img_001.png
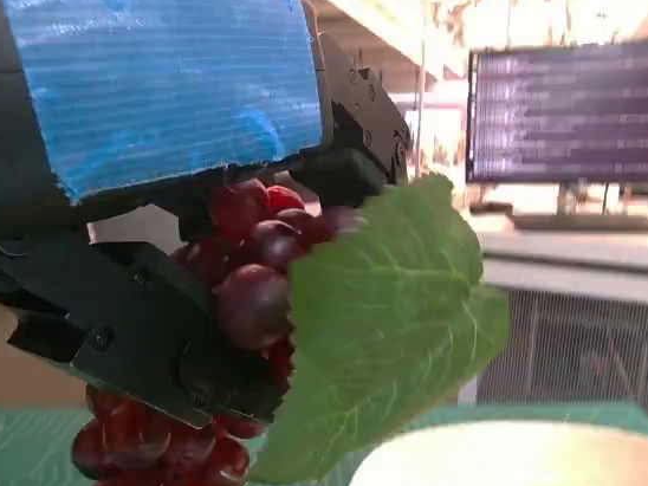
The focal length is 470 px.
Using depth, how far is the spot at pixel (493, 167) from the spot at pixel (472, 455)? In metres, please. 1.20
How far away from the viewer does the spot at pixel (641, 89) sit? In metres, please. 1.19
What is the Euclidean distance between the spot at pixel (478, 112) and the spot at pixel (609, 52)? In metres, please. 0.35
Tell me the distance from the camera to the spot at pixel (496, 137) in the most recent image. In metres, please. 1.35
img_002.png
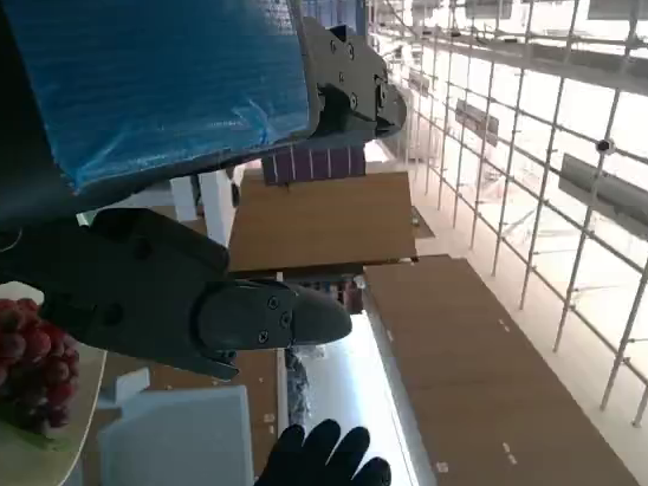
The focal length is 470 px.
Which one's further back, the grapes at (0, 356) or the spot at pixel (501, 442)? spot at pixel (501, 442)
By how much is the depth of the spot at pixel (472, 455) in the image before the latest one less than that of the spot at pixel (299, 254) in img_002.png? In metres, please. 4.42
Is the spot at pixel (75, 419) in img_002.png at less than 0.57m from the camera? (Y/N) Y
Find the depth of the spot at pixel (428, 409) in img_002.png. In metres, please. 2.37
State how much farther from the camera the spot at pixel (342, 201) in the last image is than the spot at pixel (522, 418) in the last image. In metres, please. 2.44
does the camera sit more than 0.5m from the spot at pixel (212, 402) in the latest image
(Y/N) Y
